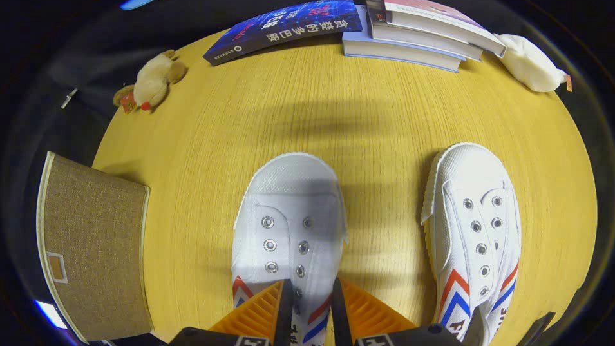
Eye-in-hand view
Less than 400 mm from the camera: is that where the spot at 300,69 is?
Yes.
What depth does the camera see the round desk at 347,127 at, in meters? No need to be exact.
Around 0.21 m.
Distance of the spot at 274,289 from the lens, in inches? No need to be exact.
It's about 5 in away.
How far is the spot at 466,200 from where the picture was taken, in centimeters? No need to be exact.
It's roughly 12 cm from the lens.
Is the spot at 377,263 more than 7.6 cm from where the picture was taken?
Yes.
